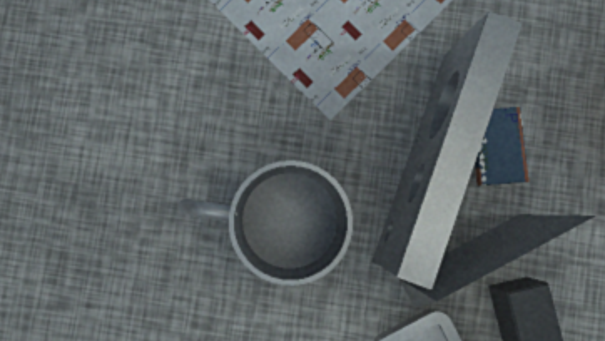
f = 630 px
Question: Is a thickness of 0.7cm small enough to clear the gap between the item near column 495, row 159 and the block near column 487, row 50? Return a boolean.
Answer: true

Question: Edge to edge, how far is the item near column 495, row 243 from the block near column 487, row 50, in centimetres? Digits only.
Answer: 0.4

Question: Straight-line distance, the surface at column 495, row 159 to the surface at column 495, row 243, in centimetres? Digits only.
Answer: 7.1

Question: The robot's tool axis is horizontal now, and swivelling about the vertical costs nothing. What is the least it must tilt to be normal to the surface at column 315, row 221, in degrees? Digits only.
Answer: 90

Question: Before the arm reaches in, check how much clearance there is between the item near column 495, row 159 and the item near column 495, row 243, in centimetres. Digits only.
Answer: 2.2

